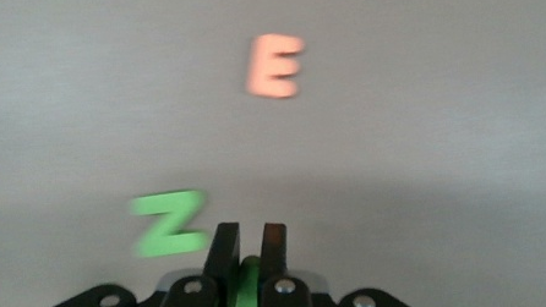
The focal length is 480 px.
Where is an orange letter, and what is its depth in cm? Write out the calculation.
Location: (269, 66)
Edges: (270, 97), (279, 35)
Apparent size = sqrt((279 - 270)^2 + (97 - 35)^2) = 63 px
Actual size: about 3.3 cm
Depth = focal length * actual size / apparent size = 480 * 3.3 / 63 = 25.1 cm
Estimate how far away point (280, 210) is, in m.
0.240
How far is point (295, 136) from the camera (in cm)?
24.5
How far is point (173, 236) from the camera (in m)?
0.231
